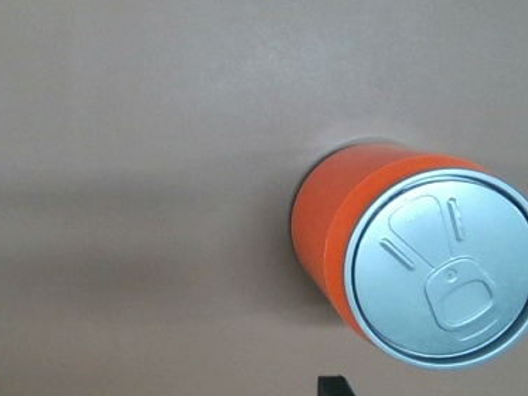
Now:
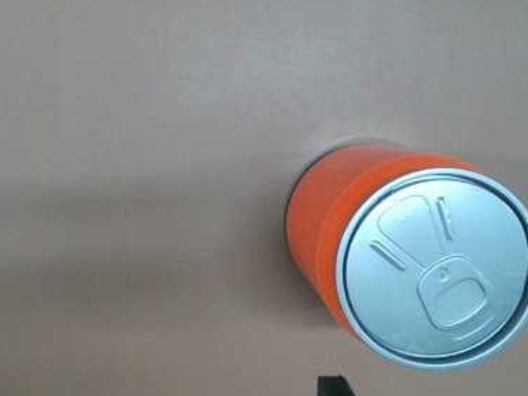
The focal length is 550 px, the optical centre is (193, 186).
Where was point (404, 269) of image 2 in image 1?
[412, 268]
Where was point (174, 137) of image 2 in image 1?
[183, 130]
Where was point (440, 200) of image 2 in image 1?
[452, 201]
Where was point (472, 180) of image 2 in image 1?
[483, 182]
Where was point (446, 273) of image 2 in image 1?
[454, 274]
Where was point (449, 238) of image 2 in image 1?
[458, 239]
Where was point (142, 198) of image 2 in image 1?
[148, 190]
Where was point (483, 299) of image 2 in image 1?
[489, 300]
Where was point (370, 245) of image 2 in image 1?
[380, 243]
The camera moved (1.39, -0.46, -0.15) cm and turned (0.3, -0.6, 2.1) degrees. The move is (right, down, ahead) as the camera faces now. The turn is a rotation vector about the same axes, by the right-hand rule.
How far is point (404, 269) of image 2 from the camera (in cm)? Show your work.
In image 1: (412, 268)
Lens distortion: small
Corrected for the turn = (412, 268) rotated by (-0.3, 0.6, -2.1) degrees = (422, 263)
Shift in x = 422 − 404 = 18 px
Pixels from centre = 422 − 193 = 229 px
Depth = (focal length × move right − pixels from centre × move ahead) / shift = (550 × 1.39 − 229 × (-0.15)) / 18 = (764.5 − (-34.35)) / 18 = 798.85 / 18 = 44.4 cm
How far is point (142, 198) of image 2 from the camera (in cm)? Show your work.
In image 1: (148, 190)
Lens distortion: small
Corrected for the turn = (148, 190) rotated by (-0.3, 0.6, -2.1) degrees = (154, 194)
Shift in x = 154 − 142 = 12 px
Pixels from centre = 154 − 193 = -39 px
Depth = (focal length × move right − pixels from centre × move ahead) / shift = (550 × 1.39 − (-39) × (-0.15)) / 12 = (764.5 − 5.85) / 12 = 758.65 / 12 = 63.2 cm
